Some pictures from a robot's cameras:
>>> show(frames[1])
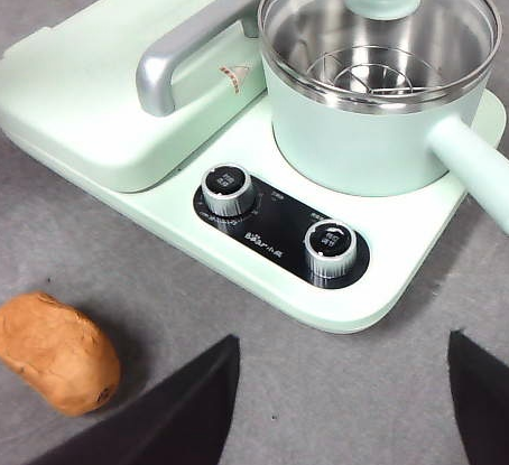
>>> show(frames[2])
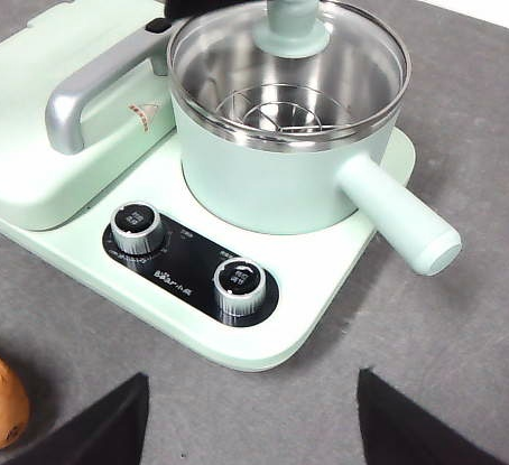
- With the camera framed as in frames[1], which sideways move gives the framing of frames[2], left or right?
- right
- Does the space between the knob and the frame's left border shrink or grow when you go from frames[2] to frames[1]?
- grow
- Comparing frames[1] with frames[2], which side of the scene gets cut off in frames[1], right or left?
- right
